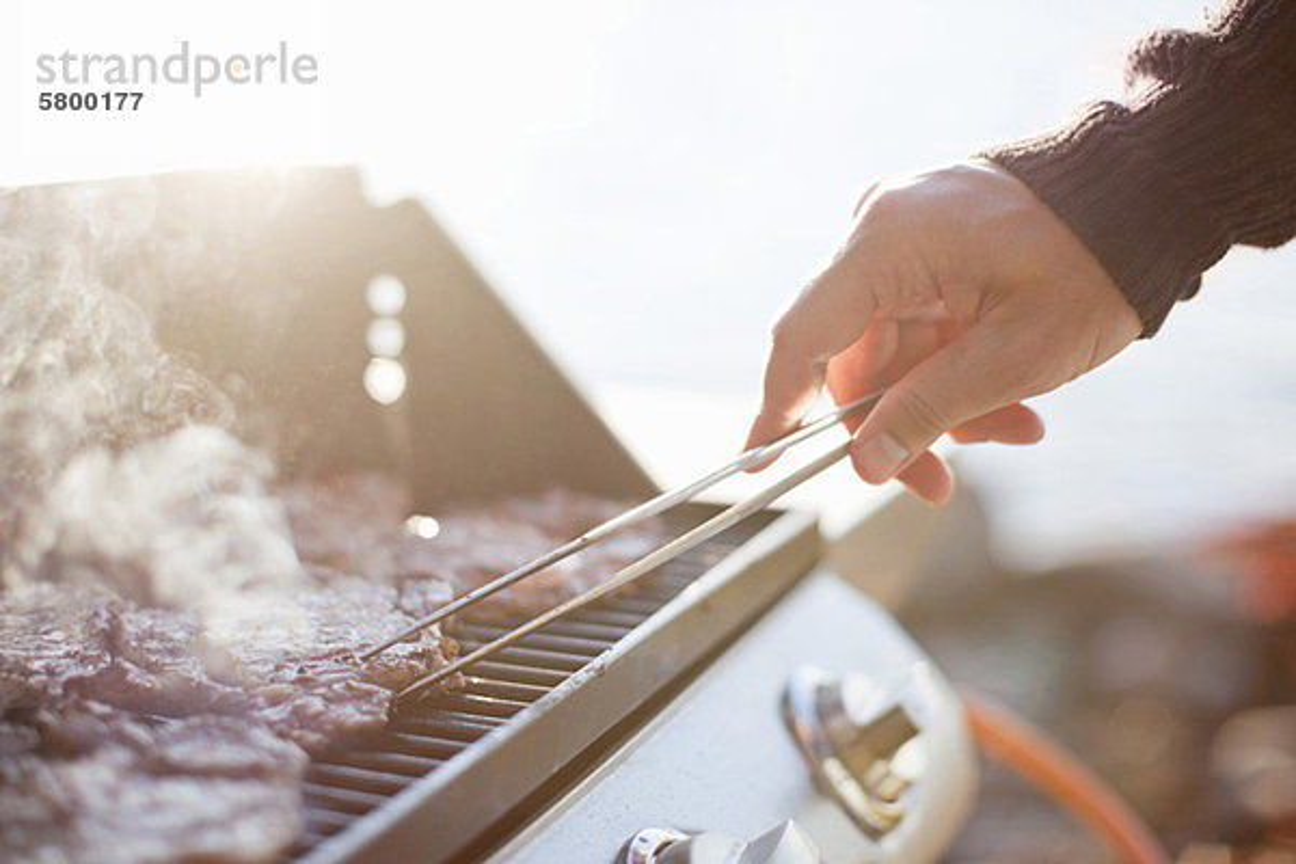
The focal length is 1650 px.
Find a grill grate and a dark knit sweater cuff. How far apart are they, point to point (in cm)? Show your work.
Grill grate: pixel (489, 696), depth ≈ 63.8 cm
Dark knit sweater cuff: pixel (1132, 195), depth ≈ 70.8 cm
Gap in the image plane ≈ 33.9 cm
Depth gap = 70.8 - 63.8 = 7.0 cm
Straight-line distance = sqrt(gap in the image plane^2 + depth gap^2) = sqrt(33.9^2 + 7.0^2) = 34.6 cm
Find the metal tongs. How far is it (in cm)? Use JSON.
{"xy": [636, 519], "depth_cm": 62.0}
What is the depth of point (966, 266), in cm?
71.0
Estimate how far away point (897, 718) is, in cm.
74.1
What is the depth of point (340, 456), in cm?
87.6
